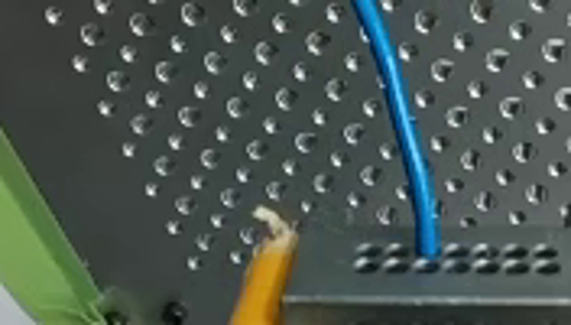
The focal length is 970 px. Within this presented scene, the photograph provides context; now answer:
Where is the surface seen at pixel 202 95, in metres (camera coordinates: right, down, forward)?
(-0.030, -0.025, 0.372)

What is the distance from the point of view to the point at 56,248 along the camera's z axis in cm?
44.0

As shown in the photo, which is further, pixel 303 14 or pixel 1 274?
pixel 1 274

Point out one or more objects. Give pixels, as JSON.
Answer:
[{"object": "black connector", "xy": [452, 303]}]

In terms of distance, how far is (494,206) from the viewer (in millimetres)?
369

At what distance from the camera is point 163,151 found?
0.391 metres

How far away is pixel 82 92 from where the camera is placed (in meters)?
0.384

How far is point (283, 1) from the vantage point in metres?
0.337

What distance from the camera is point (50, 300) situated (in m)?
0.463

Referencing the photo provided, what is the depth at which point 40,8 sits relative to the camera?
1.196 ft

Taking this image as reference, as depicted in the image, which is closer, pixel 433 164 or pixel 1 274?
pixel 433 164

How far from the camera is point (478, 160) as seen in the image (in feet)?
1.179

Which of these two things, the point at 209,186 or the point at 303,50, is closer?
the point at 303,50

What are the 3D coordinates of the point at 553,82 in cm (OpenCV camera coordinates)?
(9.3, -2.8, 33.0)

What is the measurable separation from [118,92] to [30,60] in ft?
0.109

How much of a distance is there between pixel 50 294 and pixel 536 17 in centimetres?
25.7

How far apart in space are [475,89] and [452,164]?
0.033 m

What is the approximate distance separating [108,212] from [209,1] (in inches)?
4.54
